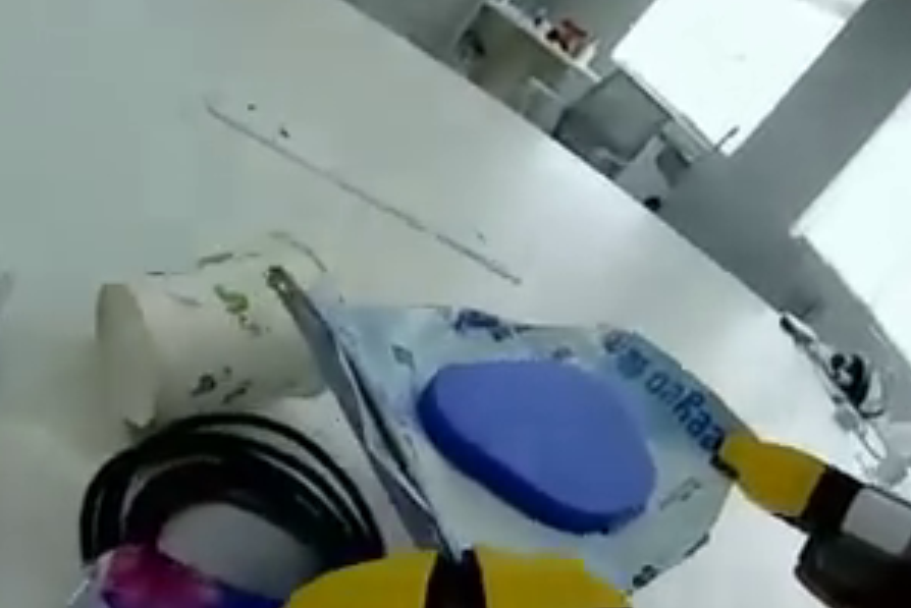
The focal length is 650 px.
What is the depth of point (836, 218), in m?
2.571
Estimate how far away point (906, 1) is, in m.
2.523
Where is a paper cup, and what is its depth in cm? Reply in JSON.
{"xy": [197, 340], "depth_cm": 20.3}
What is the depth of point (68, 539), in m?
0.165
